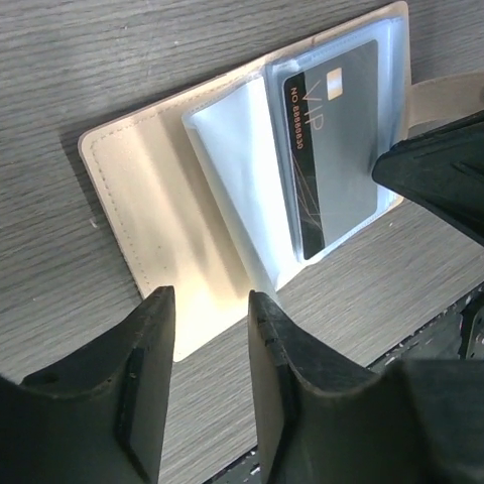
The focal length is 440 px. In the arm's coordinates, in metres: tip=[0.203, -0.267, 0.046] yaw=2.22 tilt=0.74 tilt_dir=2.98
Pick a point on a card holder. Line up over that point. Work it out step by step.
Card holder: pixel (183, 237)
Spot straight below the gripper: (163, 262)
Error right in the image ≈ 0.009 m
Error up in the image ≈ 0.008 m
Image right, in the arm's axes = (cos(yaw), sin(yaw)) = (cos(2.22), sin(2.22)) = (-0.605, 0.797)
Image up, in the arm's axes = (-sin(yaw), cos(yaw)) = (-0.797, -0.605)
Move = error right * image right + error up * image up = 0.009 * (-0.605, 0.797) + 0.008 * (-0.797, -0.605) = (-0.012, 0.002) m
Target = tip + move = (0.203, -0.267) + (-0.012, 0.002) = (0.191, -0.265) m
Length of the move = sqrt((-0.012)^2 + 0.002^2) = 0.012 m
Lined up before moving (within 0.02 m)? 0.012 < 0.02, so yes
